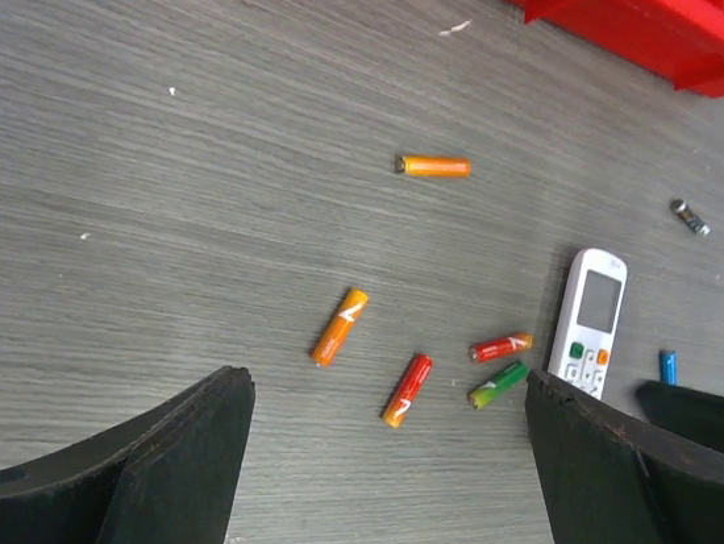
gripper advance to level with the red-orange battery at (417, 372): 0.079 metres
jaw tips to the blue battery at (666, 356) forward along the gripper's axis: 0.151 metres
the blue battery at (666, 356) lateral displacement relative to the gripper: right: 0.213 metres
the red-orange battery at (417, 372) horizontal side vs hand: right
